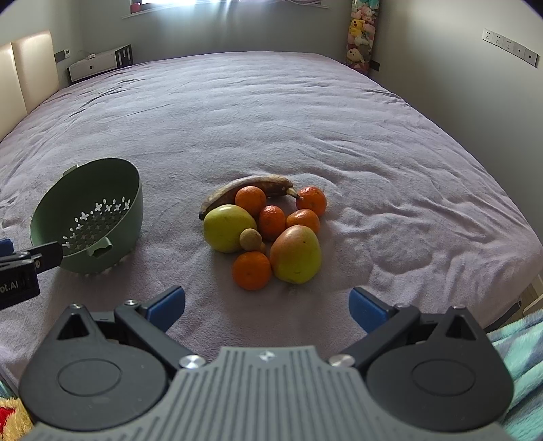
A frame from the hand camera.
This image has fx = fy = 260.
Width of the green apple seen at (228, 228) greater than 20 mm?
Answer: yes
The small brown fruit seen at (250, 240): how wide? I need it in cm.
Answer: 2.8 cm
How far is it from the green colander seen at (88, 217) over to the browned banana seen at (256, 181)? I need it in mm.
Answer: 309 mm
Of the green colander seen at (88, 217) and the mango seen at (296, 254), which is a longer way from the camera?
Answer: the green colander
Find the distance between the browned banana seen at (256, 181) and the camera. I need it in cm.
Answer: 39.6 cm
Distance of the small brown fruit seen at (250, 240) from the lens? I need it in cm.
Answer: 30.3 cm
